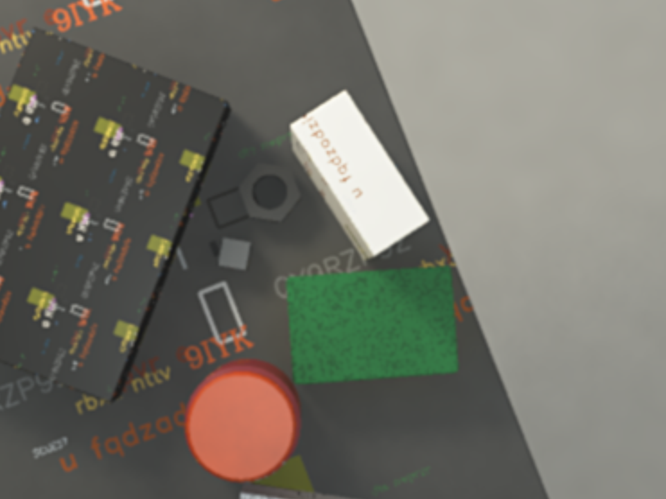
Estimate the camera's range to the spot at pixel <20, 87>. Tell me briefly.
Looks like 97.1 centimetres.
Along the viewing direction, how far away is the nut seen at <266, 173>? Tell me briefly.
100.4 centimetres.
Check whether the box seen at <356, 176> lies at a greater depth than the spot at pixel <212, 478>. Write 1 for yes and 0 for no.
0
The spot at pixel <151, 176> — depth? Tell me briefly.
Around 97.2 centimetres.
